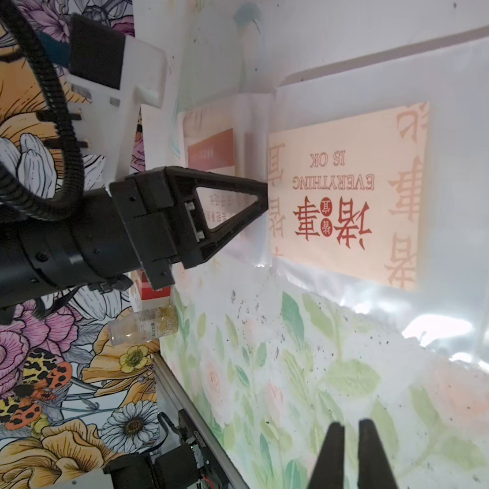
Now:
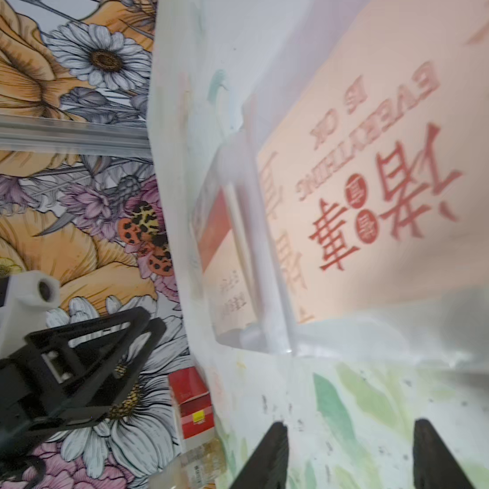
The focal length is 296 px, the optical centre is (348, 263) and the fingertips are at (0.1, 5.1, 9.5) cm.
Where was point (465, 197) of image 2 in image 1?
[369, 242]
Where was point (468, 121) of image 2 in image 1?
[379, 213]
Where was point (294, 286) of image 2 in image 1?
[275, 232]
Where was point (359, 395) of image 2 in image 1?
[313, 315]
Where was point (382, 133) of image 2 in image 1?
[346, 189]
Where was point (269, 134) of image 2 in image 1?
[284, 130]
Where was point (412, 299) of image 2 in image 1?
[339, 273]
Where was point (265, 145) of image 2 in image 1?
[279, 134]
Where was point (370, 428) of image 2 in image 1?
[315, 335]
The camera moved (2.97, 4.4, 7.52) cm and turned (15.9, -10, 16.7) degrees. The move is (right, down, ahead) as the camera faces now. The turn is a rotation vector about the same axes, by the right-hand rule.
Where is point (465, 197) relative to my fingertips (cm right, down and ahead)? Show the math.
In image 1: (369, 242)
Lens distortion: small
With the camera's turn undone = (369, 242) rotated by (-15.9, 10, -16.7) degrees = (427, 311)
Parallax in y = 311 − 197 = 114 px
Pixels from centre = 311 − 263 = 48 px
Depth = (focal length × move down − pixels from centre × move ahead) ÷ parallax = (296 × 4.4 − 48 × 7.52) ÷ 114 = (1302.4 − 360.96) ÷ 114 = 941.44 ÷ 114 = 8.3 cm
Right of the camera = (x − centre x) × depth ÷ focal length = (465 − 348) × 8.3 ÷ 296 = 3.3 cm
Down from the camera = (y − centre y) × depth ÷ focal length = (197 − 263) × 8.3 ÷ 296 = -1.9 cm
Offset = (right, down, depth) − fingertips = (3.3, -1.9, 8.3) − (0.1, 5.1, 9.5) = (3.2, -7.0, -1.2) cm
Would closing now pinch that exact spot? no
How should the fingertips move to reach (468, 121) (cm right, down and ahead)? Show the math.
In image 1: (379, 213)
Lens distortion: small
With the camera's turn undone = (379, 213) rotated by (-15.9, 10, -16.7) degrees = (427, 280)
Parallax in y = 280 − 121 = 159 px
Pixels from centre = 280 − 263 = 17 px
Depth = (focal length × move down − pixels from centre × move ahead) ÷ parallax = (296 × 4.4 − 17 × 7.52) ÷ 159 = (1302.4 − 127.84) ÷ 159 = 1174.56 ÷ 159 = 7.4 cm
Right of the camera ≈ 3.0 cm
Down from the camera ≈ -3.3 cm
Offset = (right, down, depth) − fingertips = (3.0, -3.3, 7.4) − (0.1, 5.1, 9.5) = (2.9, -8.4, -2.1) cm
Would closing now pinch that exact spot? no
